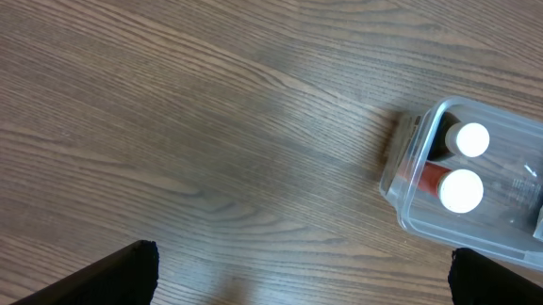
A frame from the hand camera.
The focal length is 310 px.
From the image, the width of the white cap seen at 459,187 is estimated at 1.4 in.
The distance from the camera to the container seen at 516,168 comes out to 15.3 in.
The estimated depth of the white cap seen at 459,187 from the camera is 9.2 in.
